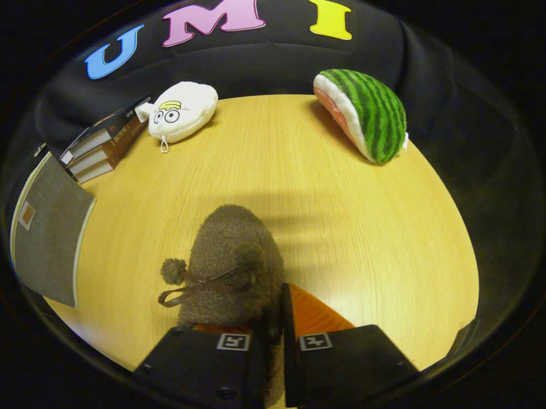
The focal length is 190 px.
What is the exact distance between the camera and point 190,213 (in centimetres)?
23.4

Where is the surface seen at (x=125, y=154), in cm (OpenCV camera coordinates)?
(-38.1, -15.5, 35.5)

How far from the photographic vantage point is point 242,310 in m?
0.096

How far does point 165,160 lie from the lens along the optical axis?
315 millimetres

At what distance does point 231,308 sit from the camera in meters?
0.096

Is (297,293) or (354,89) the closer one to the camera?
(297,293)

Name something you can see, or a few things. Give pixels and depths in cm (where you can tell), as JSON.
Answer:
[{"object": "fuzzy brown shoe", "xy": [231, 261]}, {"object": "table", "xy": [373, 226], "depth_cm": 20.4}]

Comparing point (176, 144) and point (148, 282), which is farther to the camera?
point (176, 144)

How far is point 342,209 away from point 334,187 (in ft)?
0.140

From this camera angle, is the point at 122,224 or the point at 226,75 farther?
the point at 226,75

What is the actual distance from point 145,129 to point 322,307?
626mm

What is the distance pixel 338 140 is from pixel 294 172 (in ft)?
0.431

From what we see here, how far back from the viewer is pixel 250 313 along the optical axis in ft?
0.311

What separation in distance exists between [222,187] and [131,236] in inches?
6.59

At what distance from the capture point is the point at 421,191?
0.232 metres

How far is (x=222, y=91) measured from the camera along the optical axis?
1.824 ft

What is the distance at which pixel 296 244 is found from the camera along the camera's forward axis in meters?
0.199

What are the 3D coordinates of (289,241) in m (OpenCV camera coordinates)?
(0.019, 0.046, 0.202)
